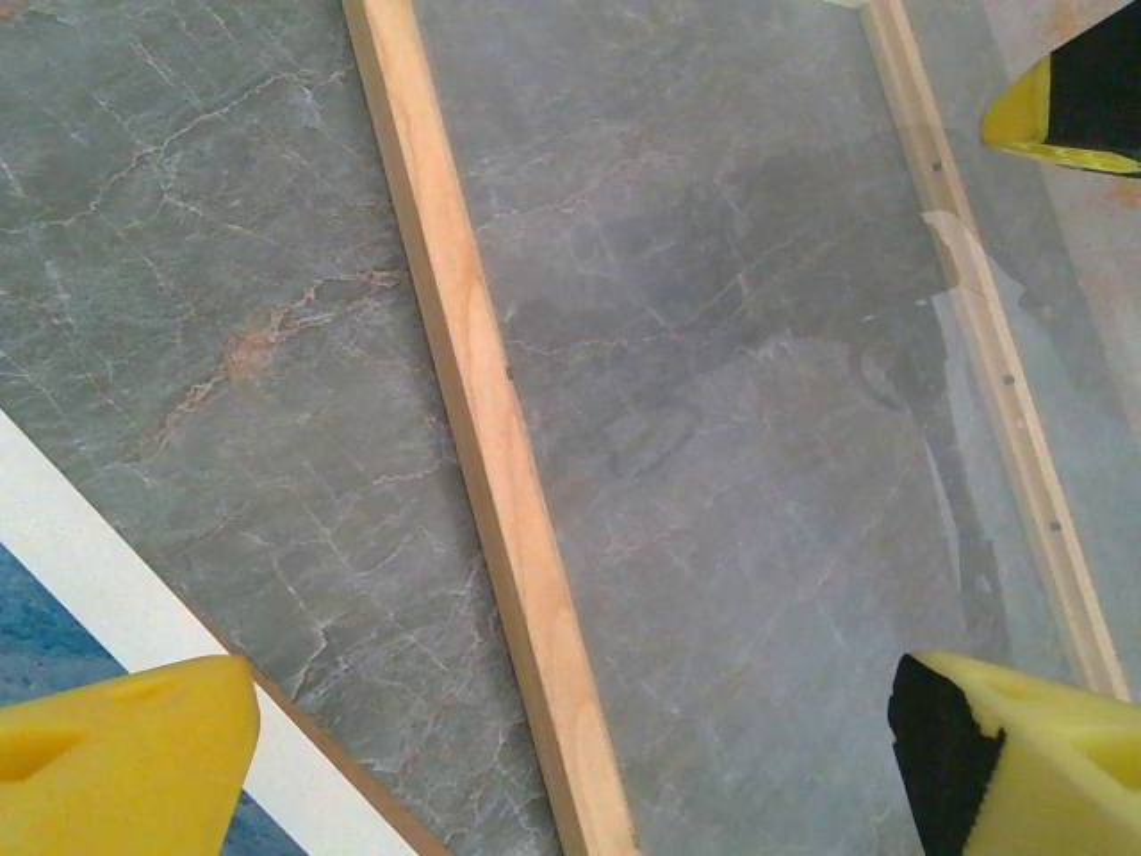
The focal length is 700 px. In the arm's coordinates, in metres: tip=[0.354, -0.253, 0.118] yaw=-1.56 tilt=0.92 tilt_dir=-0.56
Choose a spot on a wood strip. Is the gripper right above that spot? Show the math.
Wood strip: pixel (544, 641)
Spot straight below the gripper: (339, 664)
Gap right in the picture ≈ 0.051 m
Gap up in the picture ≈ 0.004 m
Picture right, in the arm's axes = (cos(yaw), sin(yaw)) = (cos(-1.56), sin(-1.56)) = (0.011, -1.000)
Picture up, in the arm's axes = (-sin(yaw), cos(yaw)) = (1.000, 0.011)
Move = gap right · picture right + gap up · picture up = 0.051 · (0.011, -1.000) + 0.004 · (1.000, 0.011) = (0.005, -0.051) m
Goal = tip + move = (0.354, -0.253) + (0.005, -0.051) = (0.359, -0.304) m
Distance to move = √(0.005² + (-0.051)²) = 0.051 m
Lined up (within 0.02 m)? 0.051 ≥ 0.02, so no
